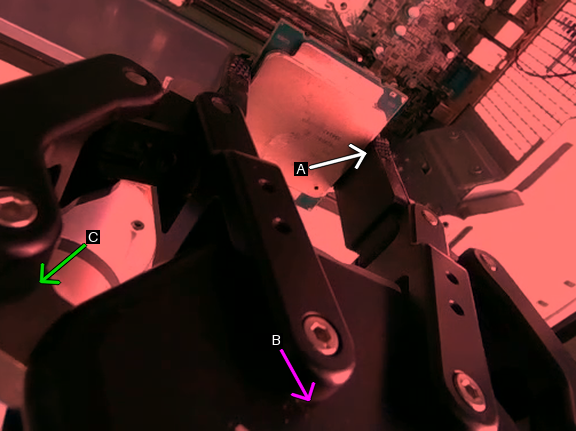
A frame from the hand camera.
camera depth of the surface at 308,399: 66 mm.
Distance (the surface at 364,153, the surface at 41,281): 118 mm.
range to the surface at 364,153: 161 mm.
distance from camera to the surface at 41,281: 67 mm.
